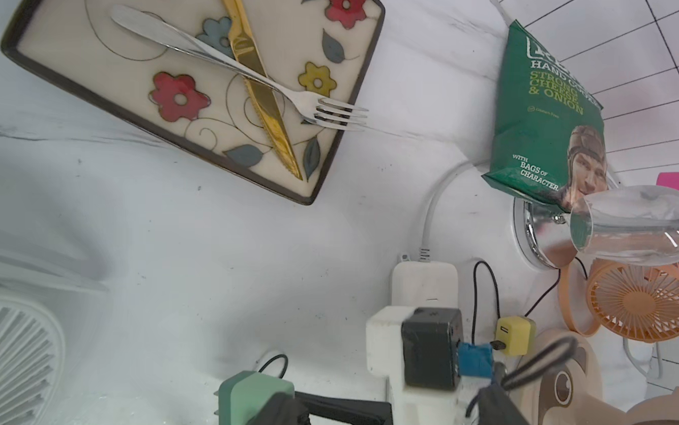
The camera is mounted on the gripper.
Seen from the camera, the spot at pixel [245, 95] lies at a depth of 28.2 cm.
Measured in 3D, the distance from the spot at pixel [245, 95] to the spot at pixel [531, 229] is 40.1 cm.
The z-distance from the camera to the spot at pixel [269, 327] is 30.0 cm.
The depth offset of the spot at pixel [648, 356] relative to the spot at pixel [4, 421] is 44.9 cm.
The image puts the spot at pixel [68, 45] at a depth of 23.0 cm.
